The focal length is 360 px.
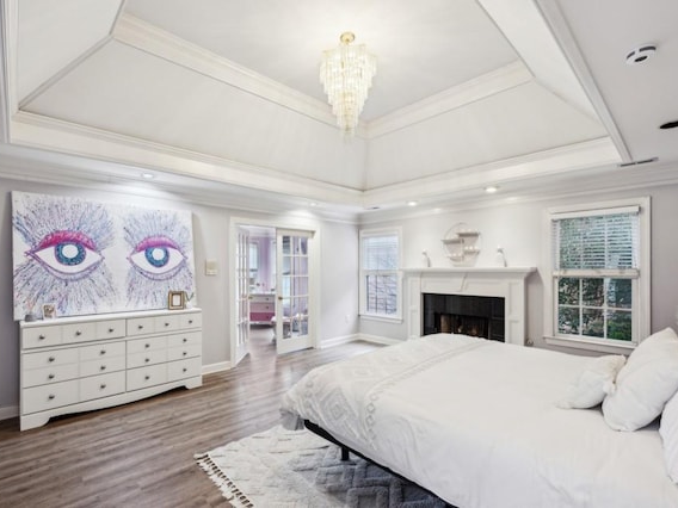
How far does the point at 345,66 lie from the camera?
2.94 metres

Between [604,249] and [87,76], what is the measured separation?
17.4 feet

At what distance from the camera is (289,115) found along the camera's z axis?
3.99 meters

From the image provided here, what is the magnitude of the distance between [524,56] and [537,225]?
8.22ft

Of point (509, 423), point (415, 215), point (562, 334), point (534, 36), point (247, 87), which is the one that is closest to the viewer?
point (509, 423)

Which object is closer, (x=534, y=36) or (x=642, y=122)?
(x=534, y=36)

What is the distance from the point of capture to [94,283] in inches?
142

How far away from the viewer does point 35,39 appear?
201 centimetres

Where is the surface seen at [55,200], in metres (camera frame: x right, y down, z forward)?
(-2.81, -0.53, 3.42)

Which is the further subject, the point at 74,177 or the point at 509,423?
the point at 74,177

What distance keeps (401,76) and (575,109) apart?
1617 mm

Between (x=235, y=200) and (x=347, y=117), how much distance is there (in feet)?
7.55

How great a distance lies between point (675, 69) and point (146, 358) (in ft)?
15.0

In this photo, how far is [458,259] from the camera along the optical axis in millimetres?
5203

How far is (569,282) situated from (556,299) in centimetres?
26

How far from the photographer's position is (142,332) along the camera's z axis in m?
3.65

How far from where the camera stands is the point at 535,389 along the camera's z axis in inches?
81.8

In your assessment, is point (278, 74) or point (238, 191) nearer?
point (278, 74)

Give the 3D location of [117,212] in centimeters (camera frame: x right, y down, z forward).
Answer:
(-244, -45, 382)

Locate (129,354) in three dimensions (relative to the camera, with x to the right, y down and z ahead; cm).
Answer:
(-214, 103, 354)

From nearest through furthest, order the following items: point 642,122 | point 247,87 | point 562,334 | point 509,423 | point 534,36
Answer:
point 509,423
point 534,36
point 642,122
point 247,87
point 562,334

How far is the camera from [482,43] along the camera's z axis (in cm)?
303

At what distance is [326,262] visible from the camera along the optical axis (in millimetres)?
6117
